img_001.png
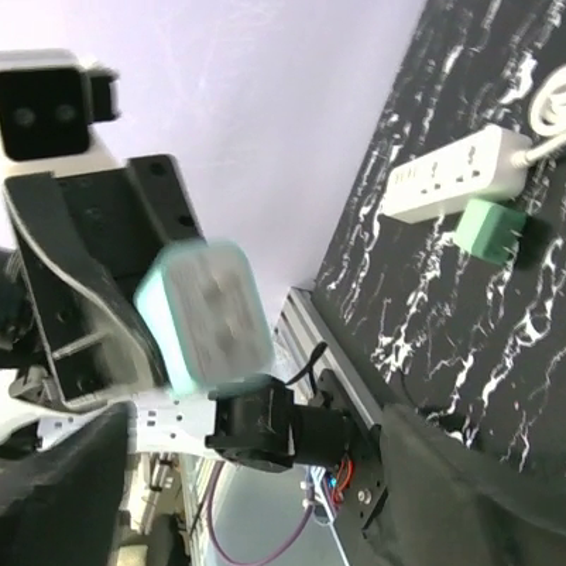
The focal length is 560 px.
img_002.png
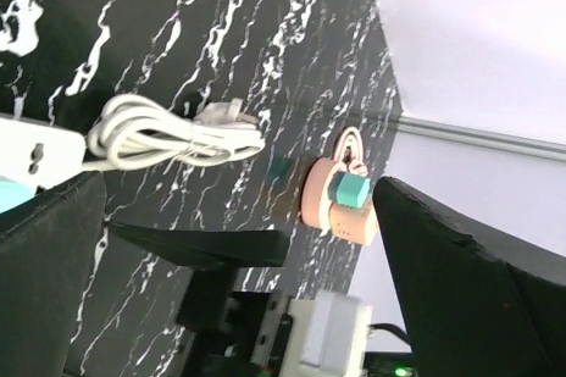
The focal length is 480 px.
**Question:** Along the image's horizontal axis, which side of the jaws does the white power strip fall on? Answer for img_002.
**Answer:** left

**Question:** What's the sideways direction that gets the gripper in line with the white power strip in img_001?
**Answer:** right

